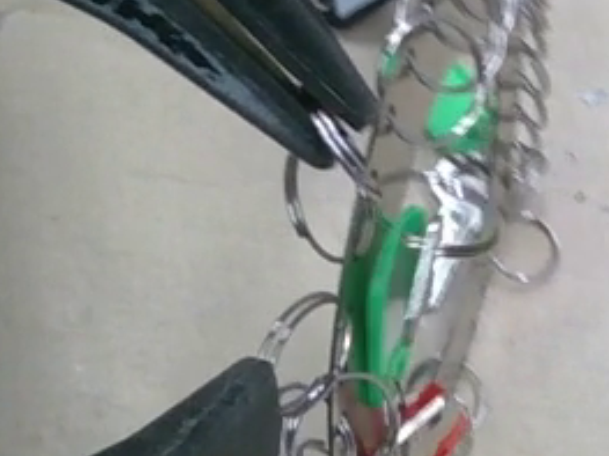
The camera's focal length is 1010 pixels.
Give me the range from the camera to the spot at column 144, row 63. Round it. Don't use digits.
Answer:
Thirty-four centimetres
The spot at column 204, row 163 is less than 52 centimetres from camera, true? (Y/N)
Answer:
Y
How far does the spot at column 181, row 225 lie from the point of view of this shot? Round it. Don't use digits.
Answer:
Thirty-two centimetres
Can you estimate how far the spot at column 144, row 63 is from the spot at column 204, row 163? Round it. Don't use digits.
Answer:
Four centimetres
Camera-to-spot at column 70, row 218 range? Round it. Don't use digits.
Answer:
Thirty-two centimetres
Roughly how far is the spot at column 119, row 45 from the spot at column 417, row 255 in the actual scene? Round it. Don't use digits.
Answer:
Twenty centimetres
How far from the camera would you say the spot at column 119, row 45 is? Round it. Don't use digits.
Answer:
Thirty-five centimetres
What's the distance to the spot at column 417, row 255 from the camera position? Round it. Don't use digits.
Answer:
Seventeen centimetres
